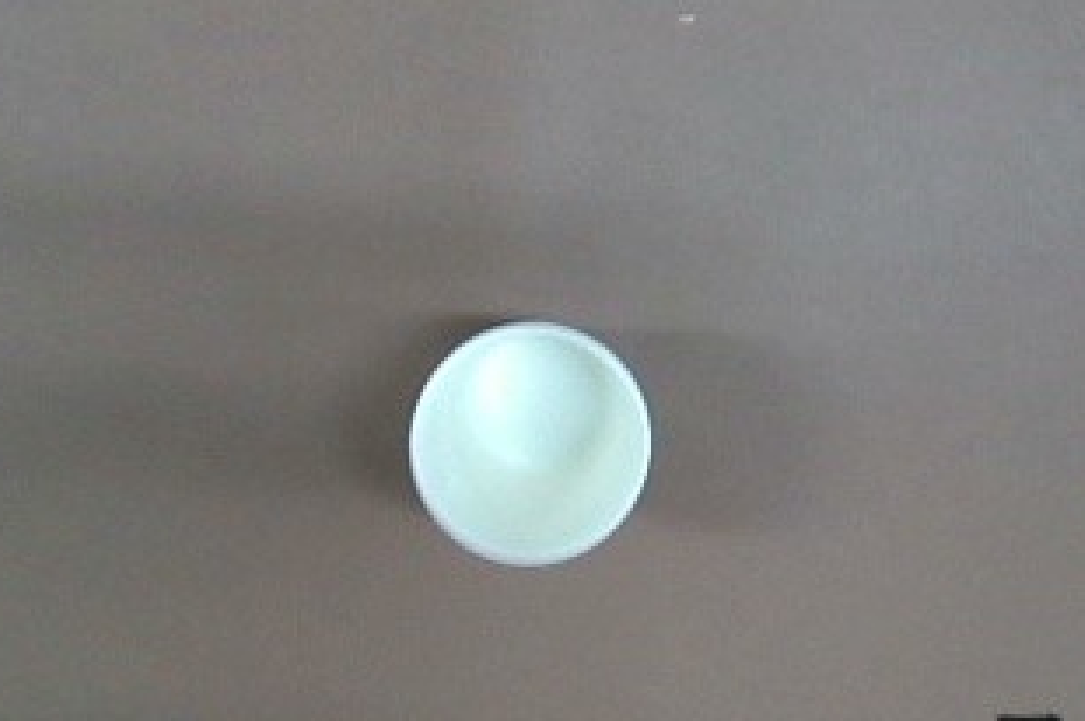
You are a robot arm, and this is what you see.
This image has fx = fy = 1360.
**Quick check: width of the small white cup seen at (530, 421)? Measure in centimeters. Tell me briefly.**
Just about 7.5 cm.

